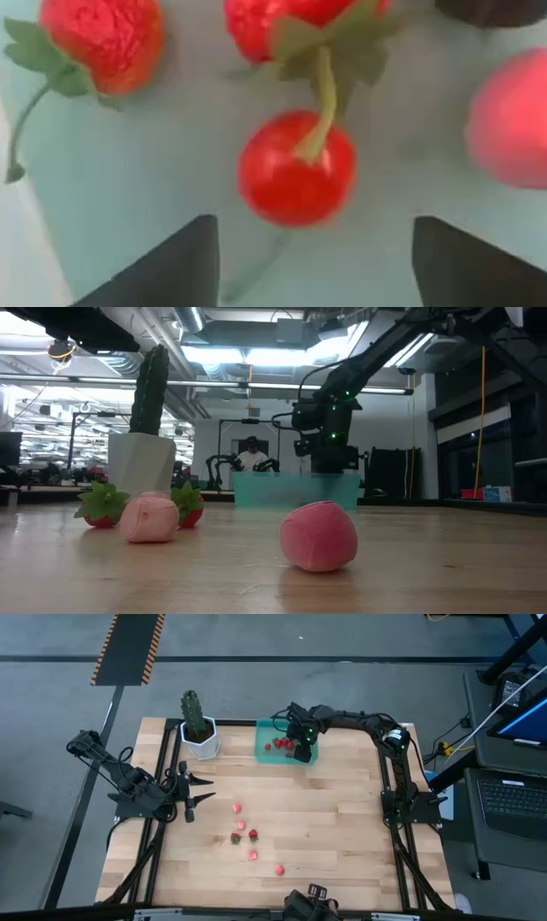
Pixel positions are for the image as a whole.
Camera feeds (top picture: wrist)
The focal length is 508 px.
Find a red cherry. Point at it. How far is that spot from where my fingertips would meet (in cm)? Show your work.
Where the fingertips would meet: at (309, 248), depth ~ 10.9 cm
Red cherry: at (297, 173), depth ~ 10.6 cm
Ahead = object depth - fingertip depth = 10.6 - 10.9 = -0.3 cm
Right of the fingertips ~ -0.3 cm
Down from the fingertips ~ -1.6 cm
Distance = sqrt(ahead**2 + right**2 + down**2) = sqrt((-0.3)**2 + (-0.3)**2 + (-1.6)**2) = 1.7 cm
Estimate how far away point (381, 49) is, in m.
0.119
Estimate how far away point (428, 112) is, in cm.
12.4
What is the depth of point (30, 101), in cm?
12.2
